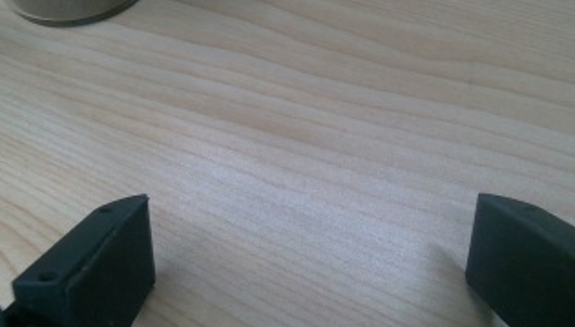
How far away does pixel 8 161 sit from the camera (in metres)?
0.102

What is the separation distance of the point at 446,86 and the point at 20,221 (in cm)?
12.1

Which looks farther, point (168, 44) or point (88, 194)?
point (168, 44)

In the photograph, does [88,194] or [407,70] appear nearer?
[88,194]

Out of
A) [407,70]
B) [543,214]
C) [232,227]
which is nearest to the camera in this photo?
[543,214]

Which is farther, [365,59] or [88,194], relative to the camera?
[365,59]

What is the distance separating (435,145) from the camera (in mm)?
110

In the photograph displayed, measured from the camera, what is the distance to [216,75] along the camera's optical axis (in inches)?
4.76

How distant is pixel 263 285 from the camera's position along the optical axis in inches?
3.41

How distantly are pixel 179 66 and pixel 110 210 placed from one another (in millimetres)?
66

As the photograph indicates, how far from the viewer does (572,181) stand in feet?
0.344

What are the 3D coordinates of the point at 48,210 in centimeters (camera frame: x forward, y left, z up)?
(9.5, 5.9, -1.2)

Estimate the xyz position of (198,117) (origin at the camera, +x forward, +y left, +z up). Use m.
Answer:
(0.112, 0.025, 0.013)

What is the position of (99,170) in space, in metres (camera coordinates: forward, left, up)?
(0.101, 0.049, -0.002)

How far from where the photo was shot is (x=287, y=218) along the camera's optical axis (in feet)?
0.315

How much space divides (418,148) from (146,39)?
0.091 meters

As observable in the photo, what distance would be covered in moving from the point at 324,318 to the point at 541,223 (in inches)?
1.76

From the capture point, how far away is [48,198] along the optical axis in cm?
9.6

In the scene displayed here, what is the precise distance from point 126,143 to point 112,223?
0.047 metres

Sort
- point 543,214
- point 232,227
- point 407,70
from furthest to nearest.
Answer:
point 407,70 > point 232,227 > point 543,214

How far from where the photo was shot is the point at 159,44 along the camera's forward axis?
128 millimetres

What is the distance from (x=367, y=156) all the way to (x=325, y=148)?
11 mm

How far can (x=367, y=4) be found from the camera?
142 millimetres
